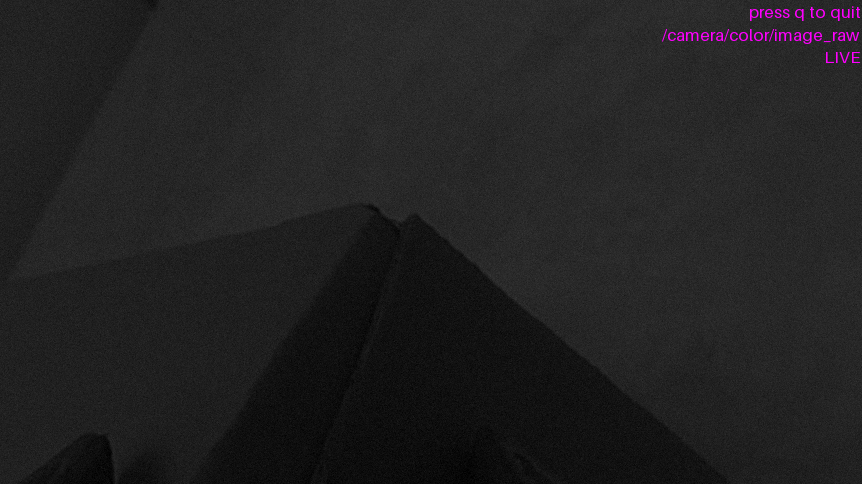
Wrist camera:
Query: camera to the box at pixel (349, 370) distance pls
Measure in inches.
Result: ~5.5 inches
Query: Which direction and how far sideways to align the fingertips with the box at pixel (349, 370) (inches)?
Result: right: 0.3 inches
